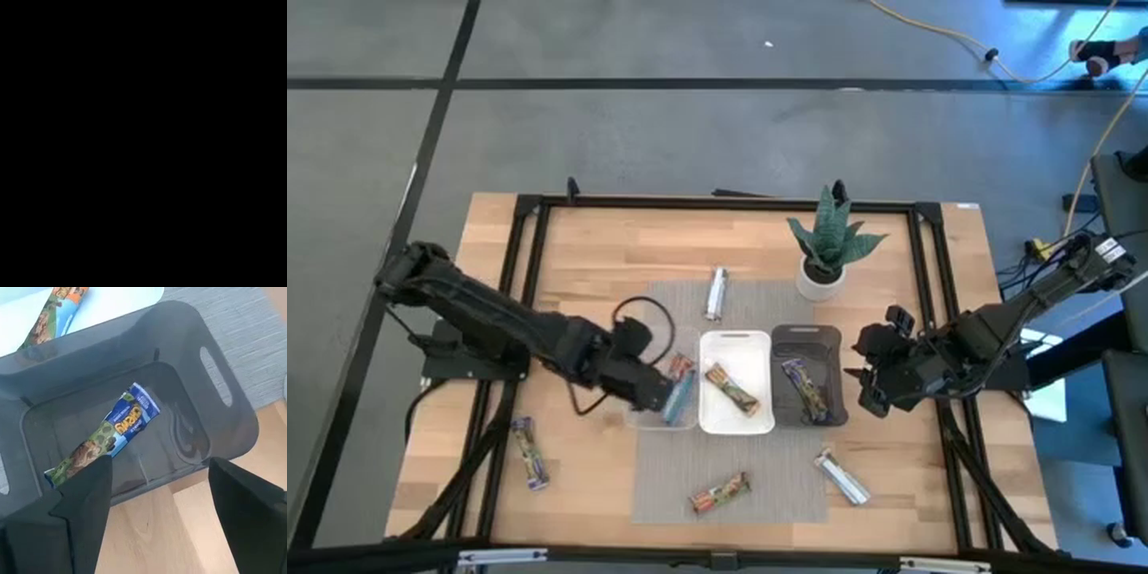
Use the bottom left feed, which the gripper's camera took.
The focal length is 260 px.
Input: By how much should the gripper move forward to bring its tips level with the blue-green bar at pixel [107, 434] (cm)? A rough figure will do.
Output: It's 12cm.
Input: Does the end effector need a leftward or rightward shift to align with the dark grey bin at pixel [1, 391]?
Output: Should be left.
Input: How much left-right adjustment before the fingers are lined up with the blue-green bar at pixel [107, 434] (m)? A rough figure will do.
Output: Best guess: 0.03m left.
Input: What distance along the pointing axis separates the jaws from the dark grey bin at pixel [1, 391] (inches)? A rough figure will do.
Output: That'd be 5in.
